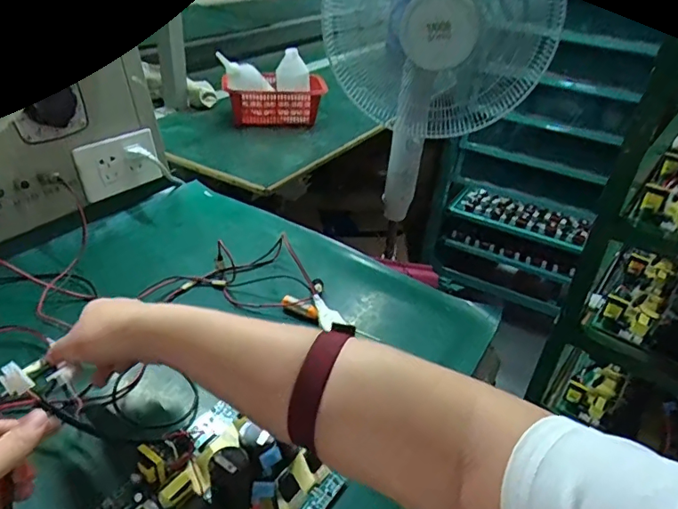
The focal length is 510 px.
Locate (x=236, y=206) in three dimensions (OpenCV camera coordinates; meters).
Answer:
(-0.156, -0.074, 0.780)

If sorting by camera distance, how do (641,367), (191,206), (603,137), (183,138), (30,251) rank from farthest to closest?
(603,137)
(183,138)
(191,206)
(30,251)
(641,367)

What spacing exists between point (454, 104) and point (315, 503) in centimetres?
117.1

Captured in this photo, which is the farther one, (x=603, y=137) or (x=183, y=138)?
(x=603, y=137)

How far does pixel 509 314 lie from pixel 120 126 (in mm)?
1177

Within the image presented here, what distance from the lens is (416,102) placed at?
3.262ft

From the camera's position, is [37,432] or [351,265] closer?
[37,432]

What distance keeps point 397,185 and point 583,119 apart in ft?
1.60

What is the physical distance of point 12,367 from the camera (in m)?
0.34

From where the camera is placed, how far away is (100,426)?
446mm

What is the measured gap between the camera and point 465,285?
156.9 centimetres

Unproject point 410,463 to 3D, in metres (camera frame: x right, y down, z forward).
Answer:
(0.040, 0.117, 0.287)

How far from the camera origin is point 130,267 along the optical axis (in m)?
0.67

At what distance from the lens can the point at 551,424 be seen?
10.53 inches

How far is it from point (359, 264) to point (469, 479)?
42.3 cm

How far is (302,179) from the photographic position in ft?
3.36

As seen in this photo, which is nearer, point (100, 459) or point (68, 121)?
point (100, 459)

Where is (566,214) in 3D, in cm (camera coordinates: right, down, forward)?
(61.3, -10.9, 138.5)

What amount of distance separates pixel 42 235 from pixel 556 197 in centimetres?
118.4

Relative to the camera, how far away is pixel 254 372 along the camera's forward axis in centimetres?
32.6

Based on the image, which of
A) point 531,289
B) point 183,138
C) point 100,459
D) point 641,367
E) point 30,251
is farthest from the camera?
point 531,289

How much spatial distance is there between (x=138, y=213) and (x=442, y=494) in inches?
23.82

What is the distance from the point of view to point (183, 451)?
0.43 metres
